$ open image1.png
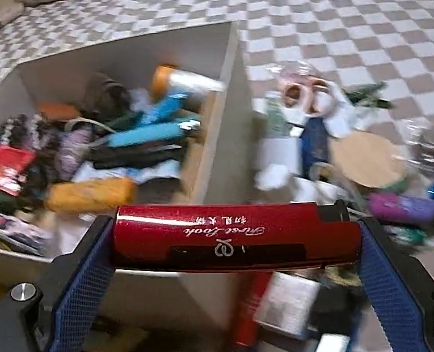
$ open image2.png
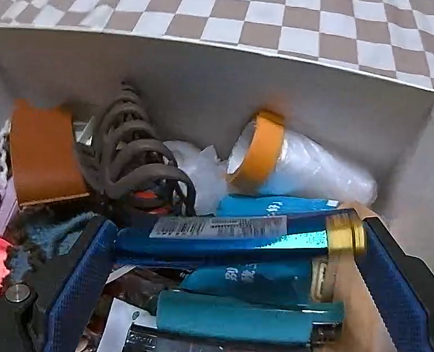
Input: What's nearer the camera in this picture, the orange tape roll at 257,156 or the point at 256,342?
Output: Pretty sure it's the point at 256,342.
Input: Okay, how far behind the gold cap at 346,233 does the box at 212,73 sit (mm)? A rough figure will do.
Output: 79 millimeters farther.
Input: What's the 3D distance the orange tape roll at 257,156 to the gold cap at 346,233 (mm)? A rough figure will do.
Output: They're about 83 millimeters apart.
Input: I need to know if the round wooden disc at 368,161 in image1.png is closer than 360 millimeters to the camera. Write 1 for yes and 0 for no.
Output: 1
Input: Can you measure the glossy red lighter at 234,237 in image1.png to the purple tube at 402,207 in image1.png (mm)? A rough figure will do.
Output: It comes to 189 millimeters.
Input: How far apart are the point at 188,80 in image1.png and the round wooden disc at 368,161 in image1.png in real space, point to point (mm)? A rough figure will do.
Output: Roughly 195 millimeters in a straight line.
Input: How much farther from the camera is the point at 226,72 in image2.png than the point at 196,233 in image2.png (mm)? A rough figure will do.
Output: Just about 65 millimeters.
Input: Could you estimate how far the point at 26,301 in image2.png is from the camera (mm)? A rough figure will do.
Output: I'd say 73 millimeters.
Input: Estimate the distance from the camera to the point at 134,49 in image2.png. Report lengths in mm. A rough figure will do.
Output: The camera is 181 millimeters from the point at 134,49 in image2.png.
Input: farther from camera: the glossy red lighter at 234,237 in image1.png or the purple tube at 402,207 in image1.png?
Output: The purple tube is deeper.
